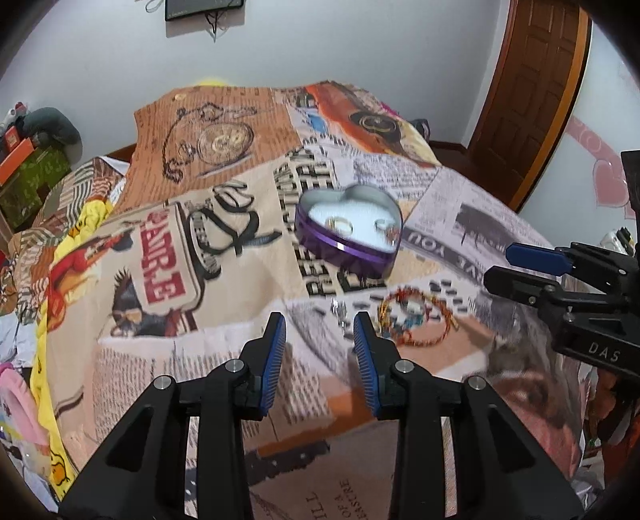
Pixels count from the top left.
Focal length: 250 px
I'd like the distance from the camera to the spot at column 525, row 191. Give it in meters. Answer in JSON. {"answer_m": 0.863}
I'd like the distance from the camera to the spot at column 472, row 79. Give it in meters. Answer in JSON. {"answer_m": 1.305}
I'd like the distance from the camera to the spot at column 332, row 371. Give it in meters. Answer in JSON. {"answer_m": 0.141}
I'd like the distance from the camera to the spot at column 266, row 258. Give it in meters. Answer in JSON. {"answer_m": 0.204}
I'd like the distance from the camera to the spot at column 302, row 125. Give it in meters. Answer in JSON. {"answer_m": 0.484}
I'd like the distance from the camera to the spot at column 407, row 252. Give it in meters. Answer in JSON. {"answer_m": 0.232}
